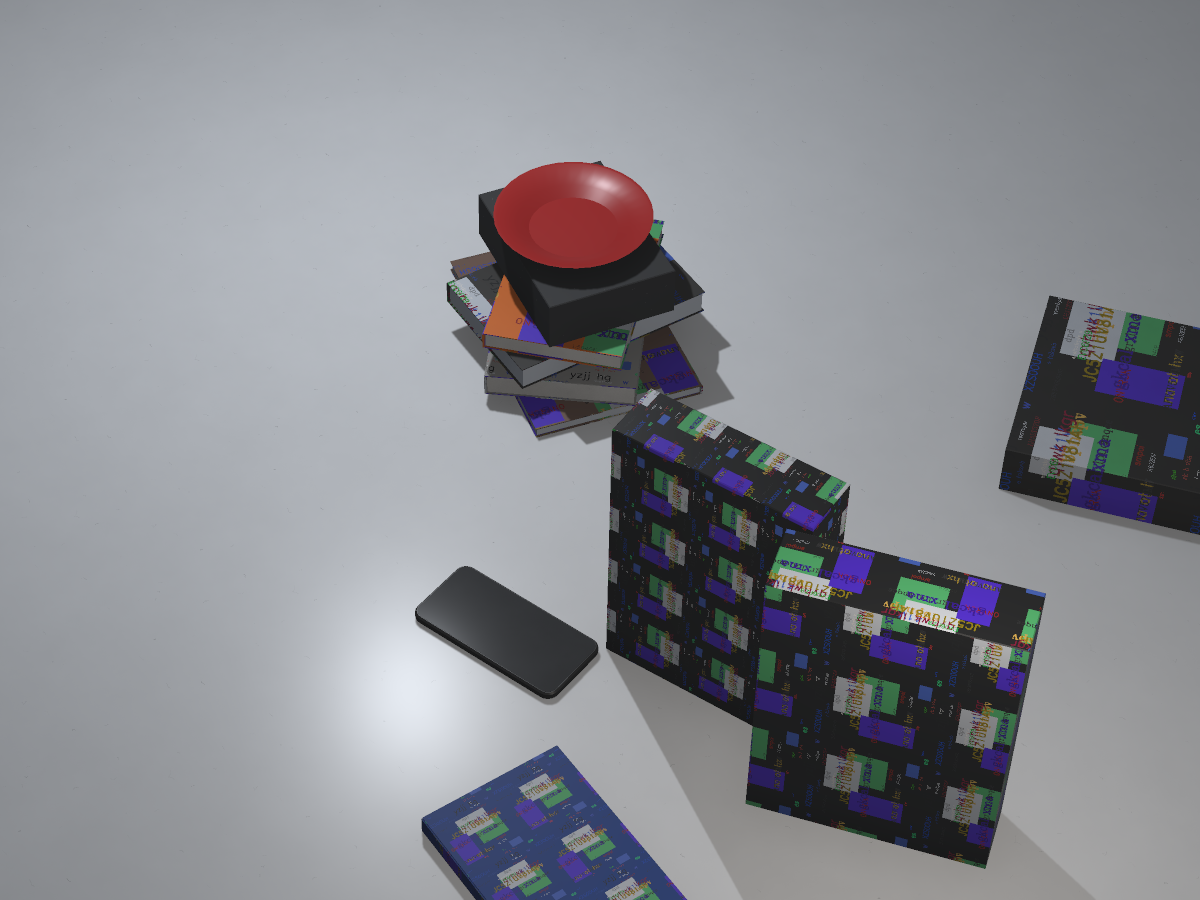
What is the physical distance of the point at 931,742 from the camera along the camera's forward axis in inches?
80.39

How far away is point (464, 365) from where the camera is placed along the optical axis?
2.508 meters

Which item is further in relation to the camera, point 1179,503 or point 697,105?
point 697,105

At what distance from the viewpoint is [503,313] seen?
8.030 ft

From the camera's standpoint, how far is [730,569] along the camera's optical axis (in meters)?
2.109

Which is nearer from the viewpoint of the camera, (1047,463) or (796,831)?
(796,831)

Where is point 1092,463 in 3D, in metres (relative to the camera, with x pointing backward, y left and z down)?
(-2.363, -0.427, 0.012)

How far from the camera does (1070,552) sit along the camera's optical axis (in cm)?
236.0

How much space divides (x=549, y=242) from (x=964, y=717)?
0.652 meters

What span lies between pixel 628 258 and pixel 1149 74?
27.69 inches

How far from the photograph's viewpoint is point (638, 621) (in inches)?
87.61

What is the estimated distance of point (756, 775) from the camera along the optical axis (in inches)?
84.20

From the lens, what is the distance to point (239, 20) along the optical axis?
9.373ft

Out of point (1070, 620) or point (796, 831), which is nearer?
point (796, 831)

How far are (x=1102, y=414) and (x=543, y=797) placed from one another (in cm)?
62.9

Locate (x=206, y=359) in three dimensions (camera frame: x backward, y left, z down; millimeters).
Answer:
(-2508, 362, -83)

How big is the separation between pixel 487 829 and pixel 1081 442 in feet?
2.109

